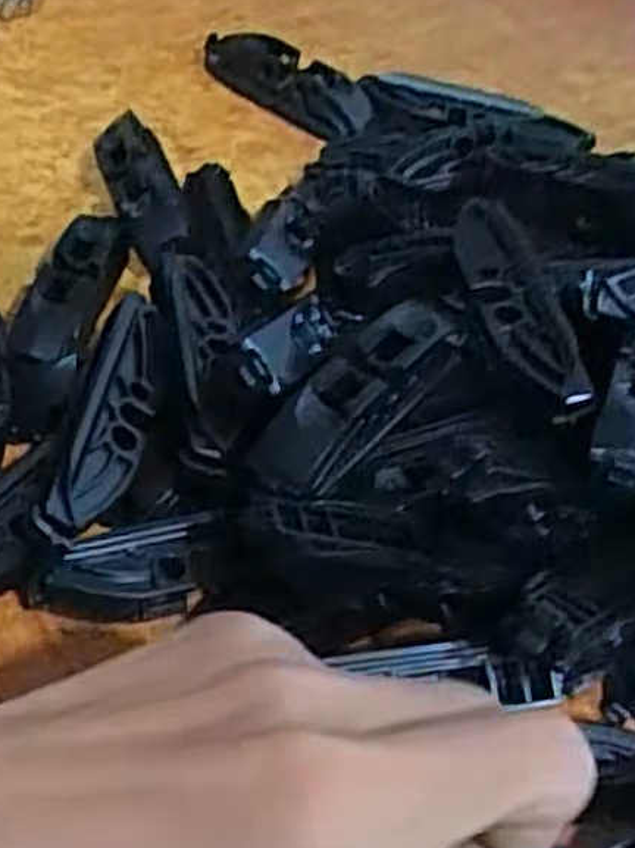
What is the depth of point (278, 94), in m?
0.407
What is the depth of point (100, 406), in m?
0.263
